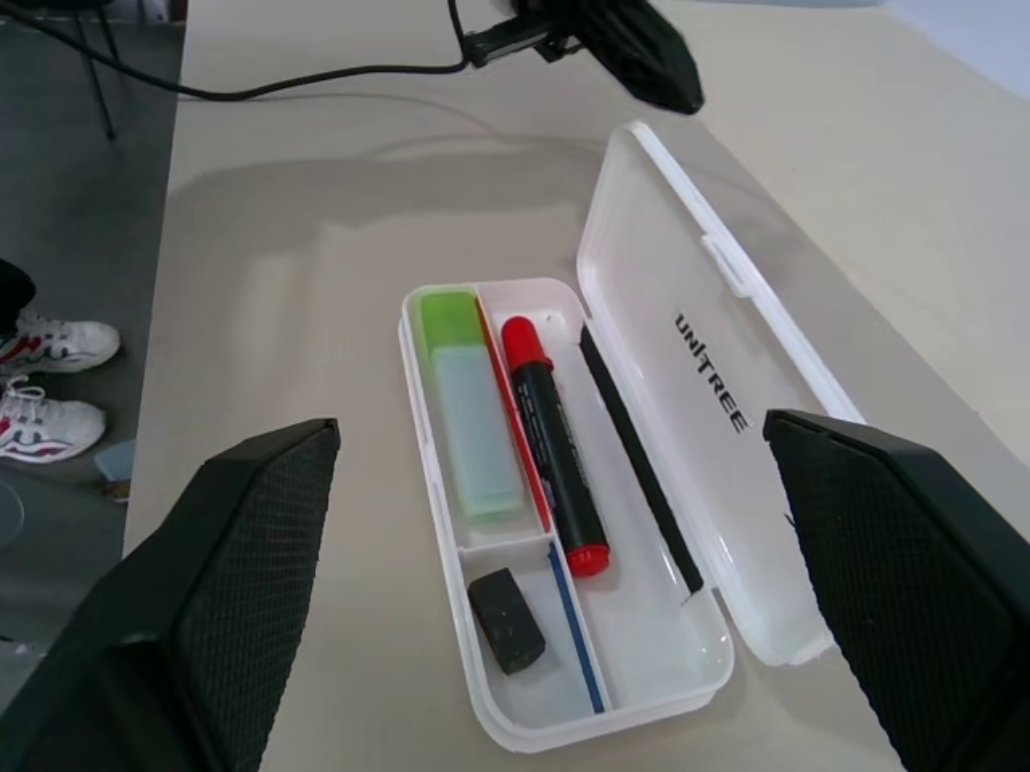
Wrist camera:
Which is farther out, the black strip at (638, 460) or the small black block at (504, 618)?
black strip
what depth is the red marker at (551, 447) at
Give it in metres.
0.256
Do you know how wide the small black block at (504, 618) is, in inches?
0.7
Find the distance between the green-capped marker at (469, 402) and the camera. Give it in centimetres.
27.4
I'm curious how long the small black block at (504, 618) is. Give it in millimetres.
33
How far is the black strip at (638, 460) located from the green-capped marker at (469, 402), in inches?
3.0
